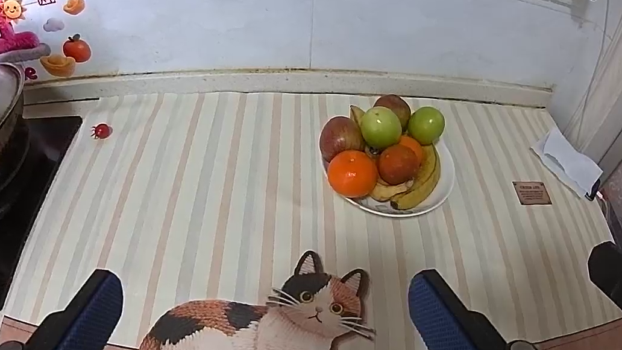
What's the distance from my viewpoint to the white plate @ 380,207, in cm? Its depth is about 48.6cm.
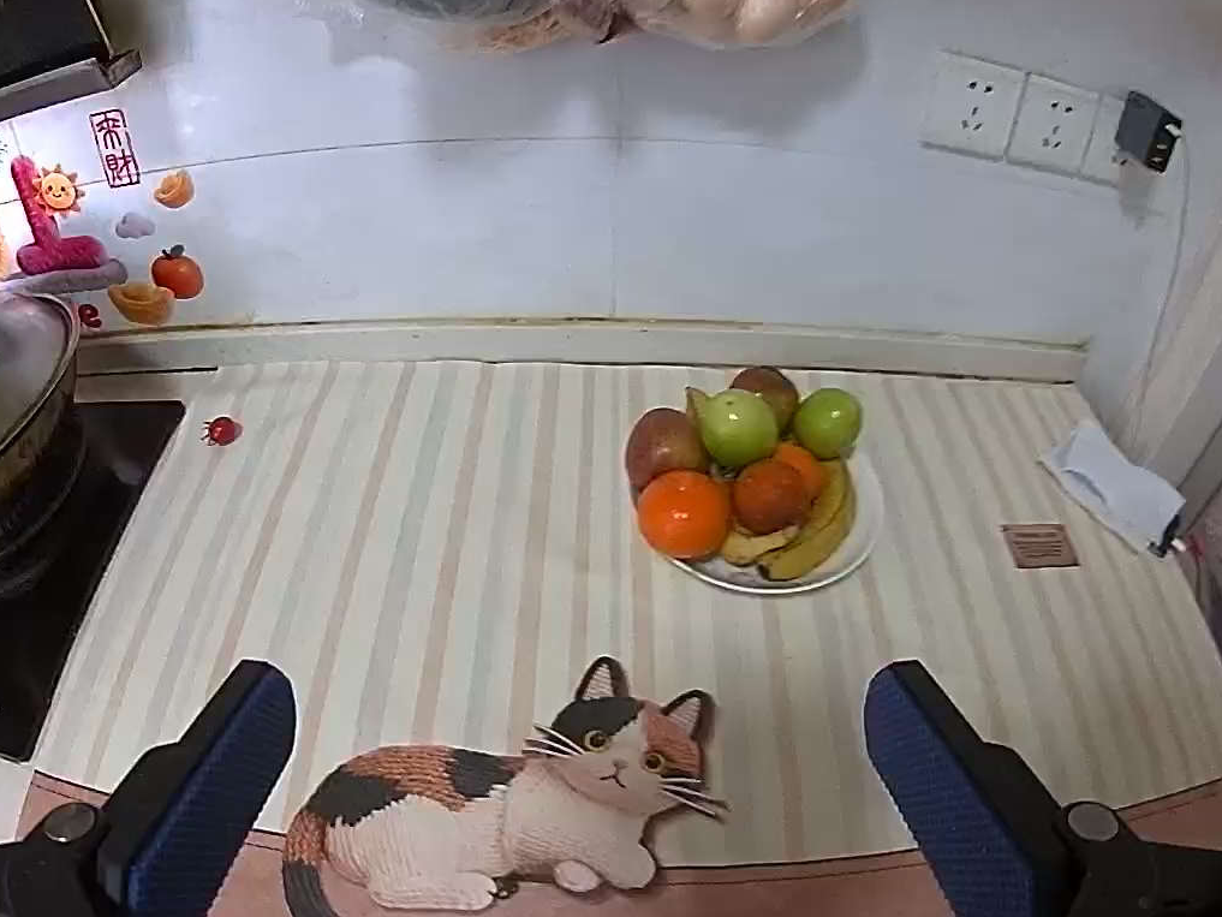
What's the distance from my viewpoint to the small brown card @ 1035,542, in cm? Its depth is about 55.8cm.
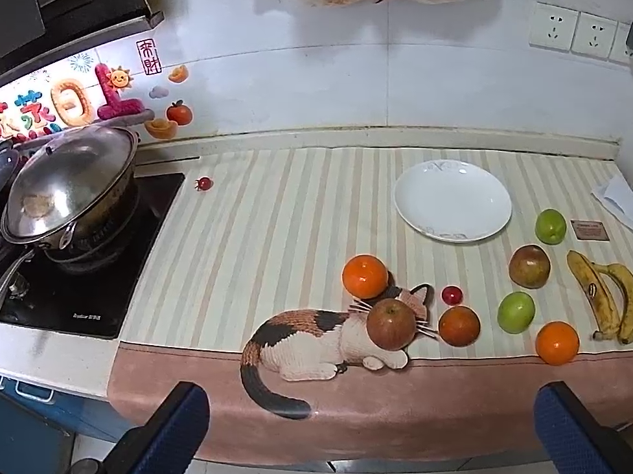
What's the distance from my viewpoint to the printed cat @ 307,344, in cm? Its depth is about 54.0cm.
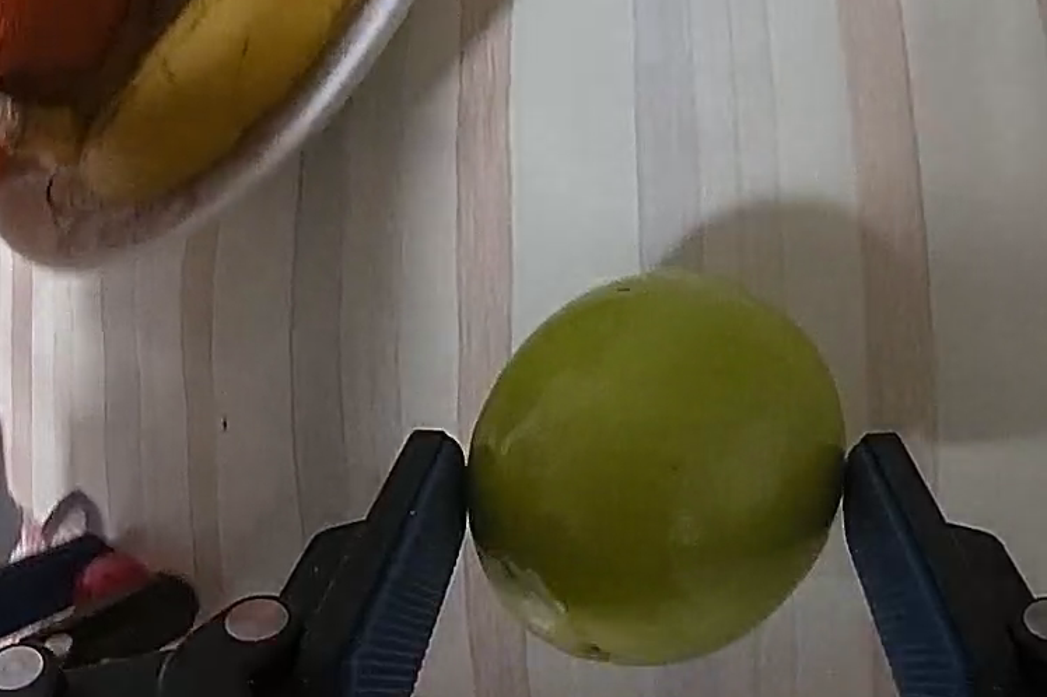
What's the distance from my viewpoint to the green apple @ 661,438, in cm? Its depth is about 10.0cm.
